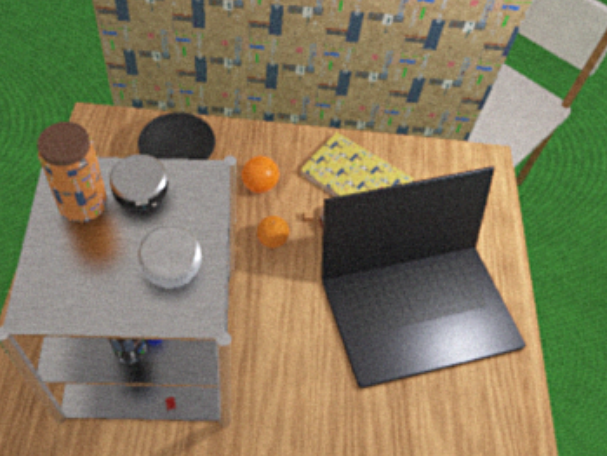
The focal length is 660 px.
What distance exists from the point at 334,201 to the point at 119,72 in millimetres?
939

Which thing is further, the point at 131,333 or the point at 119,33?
the point at 119,33

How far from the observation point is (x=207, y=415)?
3.925ft

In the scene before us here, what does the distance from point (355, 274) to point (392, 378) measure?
22.1 centimetres

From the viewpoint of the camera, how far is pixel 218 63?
1795mm

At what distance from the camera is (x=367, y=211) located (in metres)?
1.267

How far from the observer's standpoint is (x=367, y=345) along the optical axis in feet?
4.244

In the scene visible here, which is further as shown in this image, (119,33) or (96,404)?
(119,33)

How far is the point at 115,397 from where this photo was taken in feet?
3.918

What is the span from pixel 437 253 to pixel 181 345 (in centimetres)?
60.1

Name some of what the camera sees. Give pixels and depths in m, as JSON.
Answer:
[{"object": "can", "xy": [138, 181], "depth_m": 0.957}, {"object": "laptop", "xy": [413, 277], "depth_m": 1.382}, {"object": "book", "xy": [350, 169], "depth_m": 1.503}, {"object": "jar", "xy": [72, 171], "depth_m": 0.845}]

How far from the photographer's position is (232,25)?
167.8 centimetres

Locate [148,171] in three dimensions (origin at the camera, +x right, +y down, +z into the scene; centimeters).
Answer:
(-23.1, -8.5, 96.9)

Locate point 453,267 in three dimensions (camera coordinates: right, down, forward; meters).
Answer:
(0.305, 0.078, 1.403)

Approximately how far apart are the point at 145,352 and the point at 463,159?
0.891 metres

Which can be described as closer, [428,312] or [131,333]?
[131,333]

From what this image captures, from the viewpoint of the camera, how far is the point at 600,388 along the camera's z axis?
2.325 m

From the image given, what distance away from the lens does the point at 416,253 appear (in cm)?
139.0
